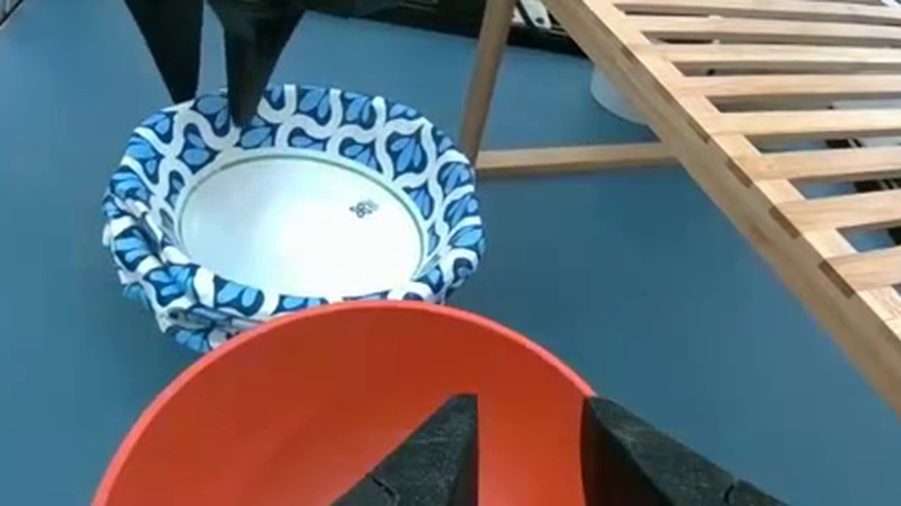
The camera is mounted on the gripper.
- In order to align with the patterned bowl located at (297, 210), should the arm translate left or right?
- The patterned bowl located at (297, 210)? left.
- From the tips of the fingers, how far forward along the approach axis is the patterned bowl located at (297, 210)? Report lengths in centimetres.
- Close to 27.8 centimetres.
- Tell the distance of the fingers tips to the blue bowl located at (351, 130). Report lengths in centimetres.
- Close to 31.4 centimetres.
